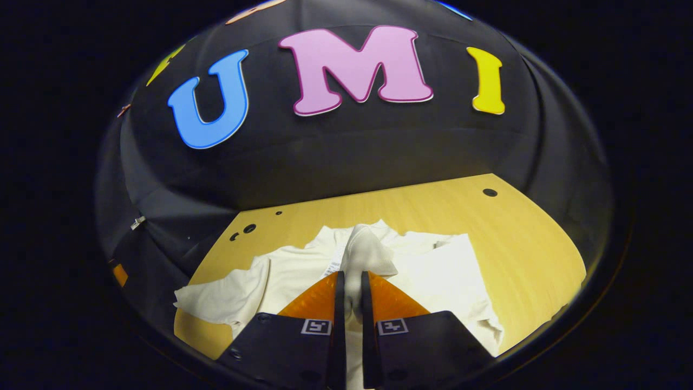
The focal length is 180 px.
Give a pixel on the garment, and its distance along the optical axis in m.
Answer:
(433, 271), 0.271 m

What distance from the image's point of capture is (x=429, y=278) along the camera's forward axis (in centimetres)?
25.8

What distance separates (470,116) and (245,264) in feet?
2.796

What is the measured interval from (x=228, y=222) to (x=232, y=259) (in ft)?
0.972

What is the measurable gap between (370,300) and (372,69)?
0.479m

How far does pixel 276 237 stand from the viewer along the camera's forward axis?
0.488 metres

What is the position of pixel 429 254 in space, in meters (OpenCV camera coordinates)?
(0.166, 0.125, 0.307)

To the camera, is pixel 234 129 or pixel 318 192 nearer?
pixel 234 129

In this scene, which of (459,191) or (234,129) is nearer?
(234,129)

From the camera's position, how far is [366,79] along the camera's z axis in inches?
12.67

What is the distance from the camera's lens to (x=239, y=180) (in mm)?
497

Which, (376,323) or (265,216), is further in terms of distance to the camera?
(265,216)

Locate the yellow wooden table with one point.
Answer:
[520,227]

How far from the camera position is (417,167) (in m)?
0.541

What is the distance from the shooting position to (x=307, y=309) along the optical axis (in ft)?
0.256

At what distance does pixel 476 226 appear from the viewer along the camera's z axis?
1.155ft

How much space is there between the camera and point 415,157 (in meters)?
0.512

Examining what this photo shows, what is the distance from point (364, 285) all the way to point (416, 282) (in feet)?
0.652

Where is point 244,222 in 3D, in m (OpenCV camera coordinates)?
(-0.414, 0.107, 0.607)
